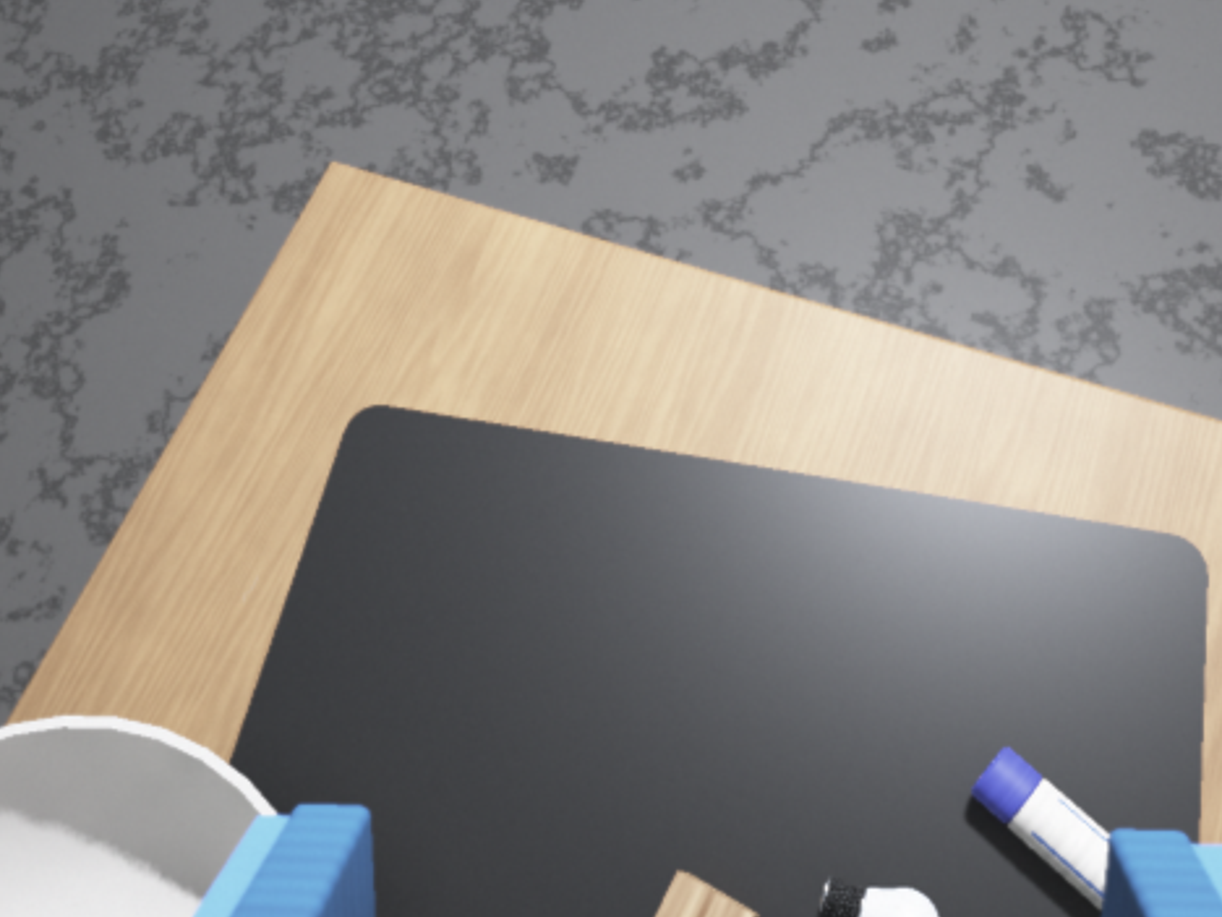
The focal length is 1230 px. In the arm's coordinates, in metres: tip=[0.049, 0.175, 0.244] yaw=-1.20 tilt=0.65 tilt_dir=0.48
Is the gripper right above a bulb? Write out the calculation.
Bulb: pixel (878, 907)
Going straight down, the gripper lands at: (814, 910)
Gap right in the picture ≈ 0.018 m
Gap up in the picture ≈ 0.000 m
Picture right, in the arm's axes = (cos(yaw), sin(yaw)) = (cos(-1.20), sin(-1.20)) = (0.362, -0.932)
Picture up, in the arm's axes = (-sin(yaw), cos(yaw)) = (0.932, 0.362)
Move = gap right × picture right + gap up × picture up = 0.018 × (0.362, -0.932) + 0.000 × (0.932, 0.362) = (0.007, -0.017) m
Goal = tip + move = (0.049, 0.175) + (0.007, -0.017) = (0.056, 0.158) m
Length of the move = √(0.007² + (-0.017)²) = 0.018 m
Lined up (within 0.02 m)? 0.018 < 0.02, so yes
